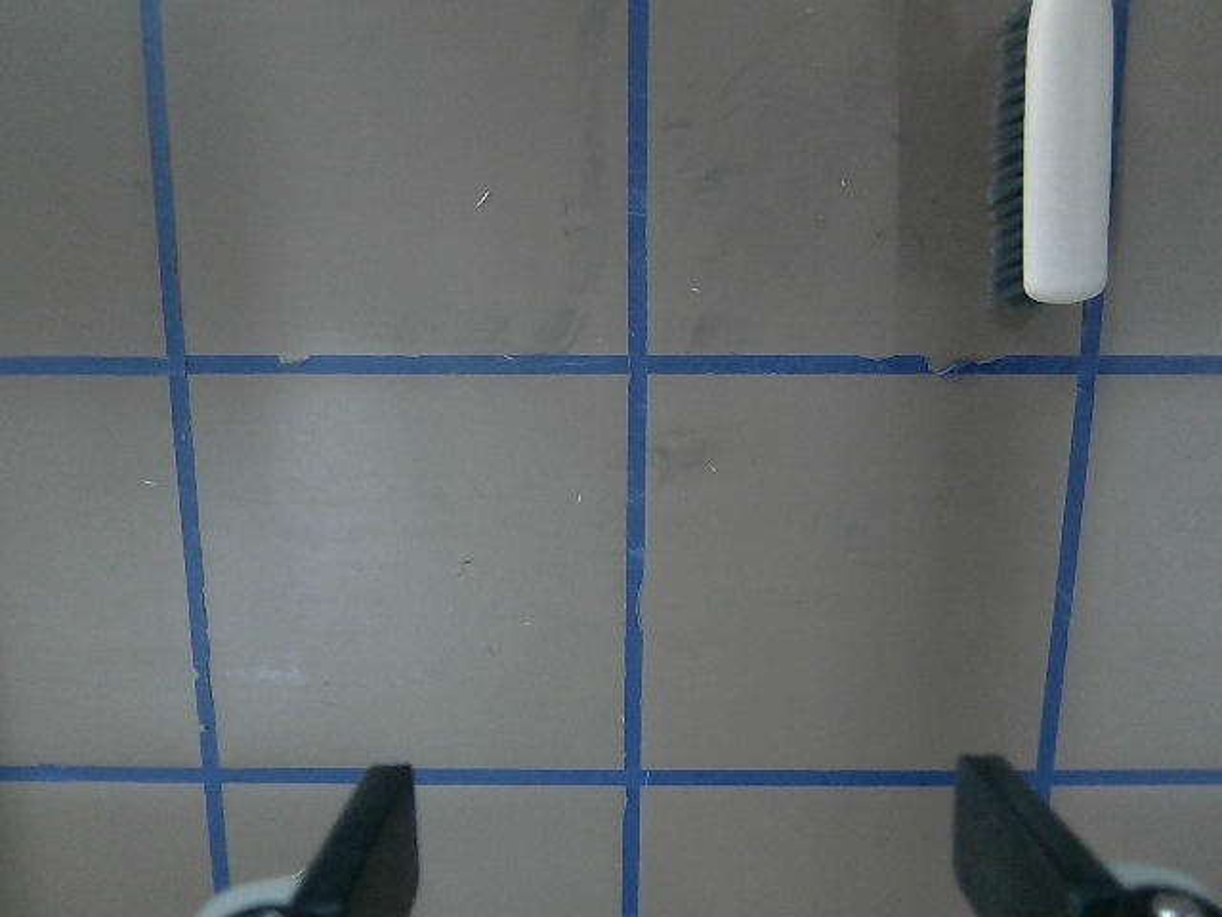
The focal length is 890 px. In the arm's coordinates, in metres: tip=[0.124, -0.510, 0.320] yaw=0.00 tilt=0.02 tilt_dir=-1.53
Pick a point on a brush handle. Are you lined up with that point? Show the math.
Brush handle: pixel (1066, 119)
Going straight down, the gripper lands at: (641, 494)
Offset right in the image ≈ 0.185 m
Offset up in the image ≈ 0.174 m
Image right, in the arm's axes = (cos(yaw), sin(yaw)) = (cos(0.00), sin(0.00)) = (1.000, 0.000)
Image up, in the arm's axes = (-sin(yaw), cos(yaw)) = (0.000, 1.000)
Move = offset right · image right + offset up · image up = 0.185 · (1.000, 0.000) + 0.174 · (0.000, 1.000) = (0.185, 0.174) m
Goal = tip + move = (0.124, -0.510) + (0.185, 0.174) = (0.309, -0.336) m
Length of the move = √(0.185² + 0.174²) = 0.254 m
Lined up (within 0.02 m)? 0.254 ≥ 0.02, so no
